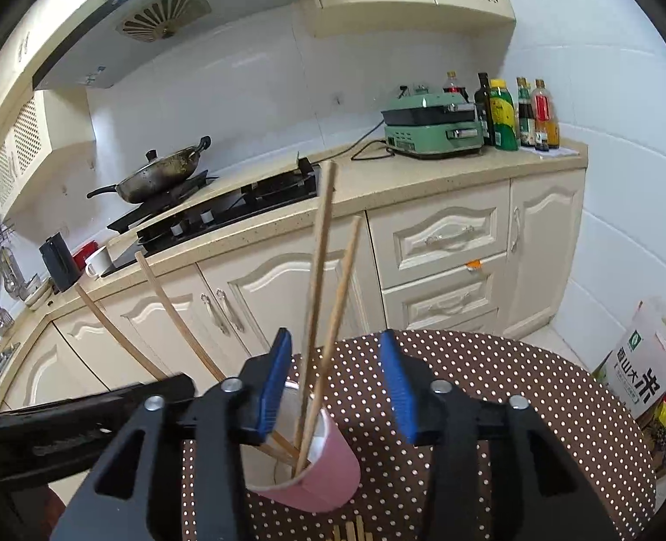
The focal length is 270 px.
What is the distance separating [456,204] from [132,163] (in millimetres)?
1247

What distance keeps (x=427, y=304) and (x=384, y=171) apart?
381 millimetres

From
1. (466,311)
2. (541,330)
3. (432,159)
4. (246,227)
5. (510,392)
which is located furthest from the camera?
(541,330)

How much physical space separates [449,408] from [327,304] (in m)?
0.590

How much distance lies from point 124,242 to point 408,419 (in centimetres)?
117.8

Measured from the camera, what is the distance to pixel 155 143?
0.843 m

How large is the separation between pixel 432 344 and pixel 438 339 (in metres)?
0.010

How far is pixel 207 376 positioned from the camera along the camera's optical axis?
2.471 ft

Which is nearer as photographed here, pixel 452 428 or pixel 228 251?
pixel 452 428

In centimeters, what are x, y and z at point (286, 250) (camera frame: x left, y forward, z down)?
(9.9, 56.7, -4.3)

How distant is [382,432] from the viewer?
0.213 m

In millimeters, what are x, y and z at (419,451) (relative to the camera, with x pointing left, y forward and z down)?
(-75, 186, 159)

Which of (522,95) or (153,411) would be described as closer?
(153,411)

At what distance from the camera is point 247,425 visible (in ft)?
0.215

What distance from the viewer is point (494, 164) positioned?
0.539 meters

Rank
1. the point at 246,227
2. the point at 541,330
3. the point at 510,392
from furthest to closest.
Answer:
the point at 541,330 → the point at 246,227 → the point at 510,392

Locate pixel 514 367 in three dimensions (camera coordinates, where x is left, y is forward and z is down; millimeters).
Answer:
(-190, 221, 102)

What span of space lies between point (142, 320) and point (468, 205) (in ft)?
3.002

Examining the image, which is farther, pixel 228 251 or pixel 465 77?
pixel 465 77

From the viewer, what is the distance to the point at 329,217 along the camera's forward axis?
0.425ft

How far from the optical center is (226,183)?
0.653 metres

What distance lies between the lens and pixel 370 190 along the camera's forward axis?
1.755ft

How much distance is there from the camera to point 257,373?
0.086m
